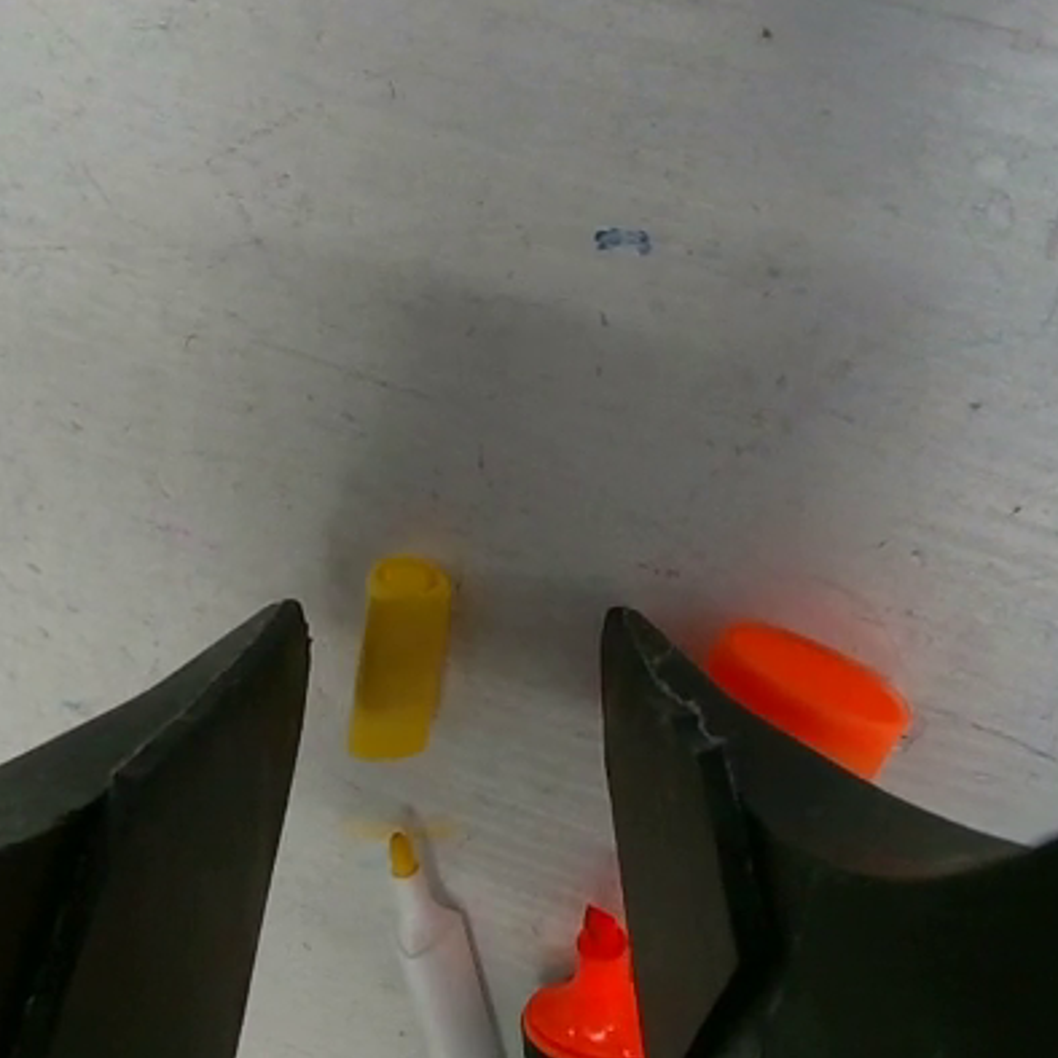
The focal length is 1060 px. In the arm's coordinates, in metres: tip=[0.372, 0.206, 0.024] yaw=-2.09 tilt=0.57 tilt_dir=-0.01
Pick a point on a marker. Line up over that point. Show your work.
Marker: at (436, 957)
Where the gripper would land: (464, 612)
Gap right in the picture ≈ -0.008 m
Gap up in the picture ≈ -0.073 m
Picture right, in the arm's axes = (cos(yaw), sin(yaw)) = (cos(-2.09), sin(-2.09)) = (-0.496, -0.868)
Picture up, in the arm's axes = (-sin(yaw), cos(yaw)) = (0.868, -0.496)
Move = gap right × picture right + gap up × picture up = -0.008 × (-0.496, -0.868) + (-0.073) × (0.868, -0.496) = (-0.059, 0.043) m
Goal = tip + move = (0.372, 0.206) + (-0.059, 0.043) = (0.313, 0.249) m
Length of the move = √((-0.059)² + 0.043²) = 0.073 m
Lined up already (within 0.02 m)? 0.073 ≥ 0.02, so no
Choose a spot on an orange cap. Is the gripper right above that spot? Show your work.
Orange cap: at (831, 702)
Where the gripper would land: (464, 612)
Gap right in the picture ≈ 0.051 m
Gap up in the picture ≈ 0.001 m
Picture right, in the arm's axes = (cos(yaw), sin(yaw)) = (cos(-2.09), sin(-2.09)) = (-0.496, -0.868)
Picture up, in the arm's axes = (-sin(yaw), cos(yaw)) = (0.868, -0.496)
Move = gap right × picture right + gap up × picture up = 0.051 × (-0.496, -0.868) + 0.001 × (0.868, -0.496) = (-0.024, -0.045) m
Goal = tip + move = (0.372, 0.206) + (-0.024, -0.045) = (0.348, 0.161) m
Length of the move = √((-0.024)² + (-0.045)²) = 0.051 m
Lined up (within 0.02 m)? 0.051 ≥ 0.02, so no
